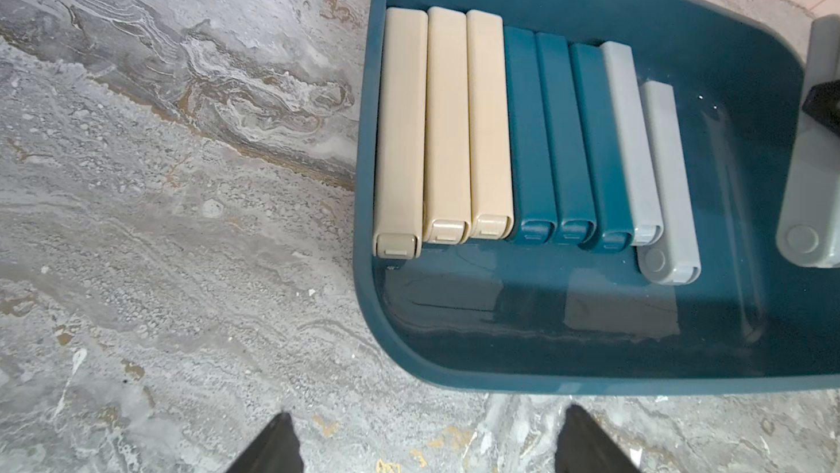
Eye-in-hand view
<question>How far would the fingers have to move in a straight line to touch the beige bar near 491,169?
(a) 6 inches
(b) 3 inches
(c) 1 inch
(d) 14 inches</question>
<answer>(a)</answer>
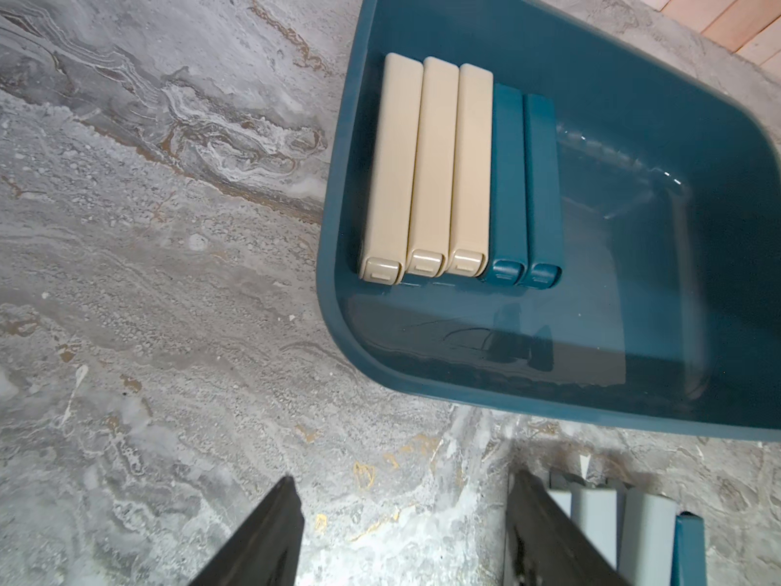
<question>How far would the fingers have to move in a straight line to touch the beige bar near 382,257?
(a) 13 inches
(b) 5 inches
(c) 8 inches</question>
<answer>(b)</answer>
